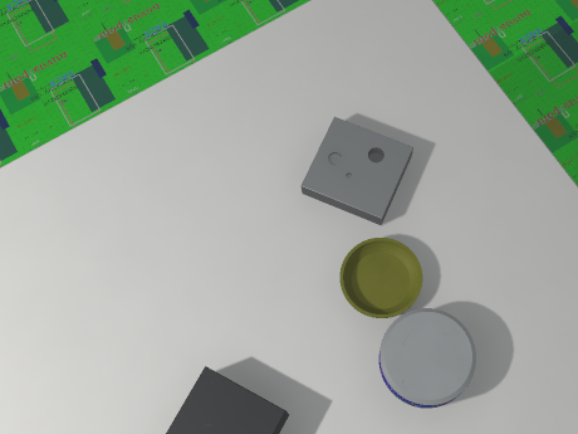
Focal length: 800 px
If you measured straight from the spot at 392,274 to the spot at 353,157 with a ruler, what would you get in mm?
120 mm
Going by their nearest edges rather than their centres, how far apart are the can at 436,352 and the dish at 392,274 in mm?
4 mm
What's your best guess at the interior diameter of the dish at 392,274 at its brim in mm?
71 mm
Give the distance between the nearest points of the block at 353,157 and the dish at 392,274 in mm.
17 mm
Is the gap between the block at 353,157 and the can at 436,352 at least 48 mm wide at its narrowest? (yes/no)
yes
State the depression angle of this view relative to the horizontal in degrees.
70 degrees
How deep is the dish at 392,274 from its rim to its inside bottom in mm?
12 mm
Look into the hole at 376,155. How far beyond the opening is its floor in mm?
13 mm
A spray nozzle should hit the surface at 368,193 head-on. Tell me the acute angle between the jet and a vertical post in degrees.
0 degrees
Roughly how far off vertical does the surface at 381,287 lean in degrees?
90 degrees
